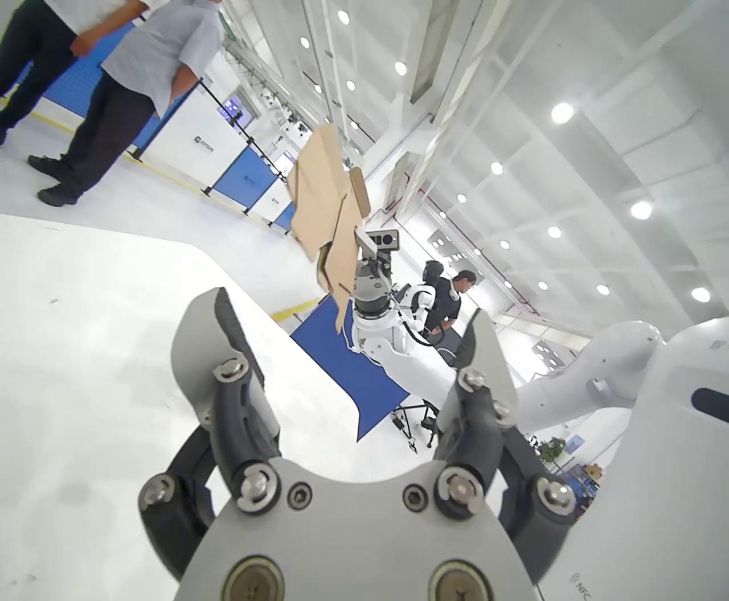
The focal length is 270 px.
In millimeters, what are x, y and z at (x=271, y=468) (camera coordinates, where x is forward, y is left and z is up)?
(62, 19, -37)

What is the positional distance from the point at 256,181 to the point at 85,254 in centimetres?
505.4

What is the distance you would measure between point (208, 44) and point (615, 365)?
1.956 m

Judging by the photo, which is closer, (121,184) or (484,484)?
(484,484)

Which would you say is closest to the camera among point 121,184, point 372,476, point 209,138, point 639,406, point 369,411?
point 639,406

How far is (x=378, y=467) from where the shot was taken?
2.107 metres

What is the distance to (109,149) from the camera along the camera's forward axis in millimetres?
1356

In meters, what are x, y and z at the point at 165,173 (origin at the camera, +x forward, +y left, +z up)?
(3.322, 2.404, 1.705)

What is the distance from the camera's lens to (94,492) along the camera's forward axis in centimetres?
18.8

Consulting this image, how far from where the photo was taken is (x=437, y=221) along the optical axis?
6.771 metres

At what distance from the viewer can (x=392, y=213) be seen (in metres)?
6.826

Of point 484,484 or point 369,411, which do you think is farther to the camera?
point 369,411

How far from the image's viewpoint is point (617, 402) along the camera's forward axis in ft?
1.372

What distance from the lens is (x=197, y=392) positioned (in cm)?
8.3

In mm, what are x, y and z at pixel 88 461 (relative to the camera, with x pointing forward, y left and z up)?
(200, 213, -123)

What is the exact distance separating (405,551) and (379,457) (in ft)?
8.179

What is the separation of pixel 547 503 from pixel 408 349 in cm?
44.8

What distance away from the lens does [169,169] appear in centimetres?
331.7

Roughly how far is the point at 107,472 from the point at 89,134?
6.223 ft

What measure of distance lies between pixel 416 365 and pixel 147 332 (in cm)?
42.8

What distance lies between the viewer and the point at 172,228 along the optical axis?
7.773 ft

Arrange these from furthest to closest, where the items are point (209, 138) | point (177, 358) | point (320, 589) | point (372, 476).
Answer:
point (209, 138), point (372, 476), point (177, 358), point (320, 589)

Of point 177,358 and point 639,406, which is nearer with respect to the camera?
point 177,358
